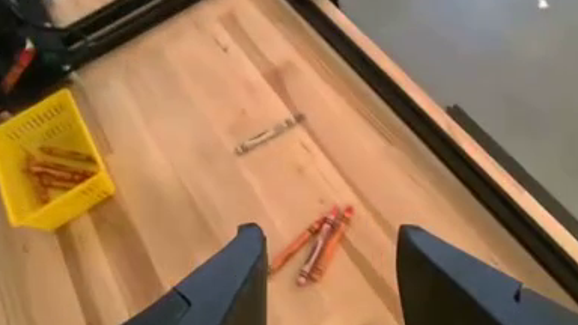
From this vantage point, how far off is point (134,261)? 53.5 centimetres.
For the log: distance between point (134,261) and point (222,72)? 26.6 centimetres.
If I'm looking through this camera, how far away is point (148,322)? 6.3 centimetres.
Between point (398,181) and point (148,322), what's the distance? 48.0 centimetres.
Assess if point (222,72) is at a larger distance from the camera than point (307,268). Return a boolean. True
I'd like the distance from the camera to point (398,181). 52.4 centimetres.
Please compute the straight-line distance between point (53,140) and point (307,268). 38.0 centimetres.
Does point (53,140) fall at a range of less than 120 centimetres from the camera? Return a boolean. True
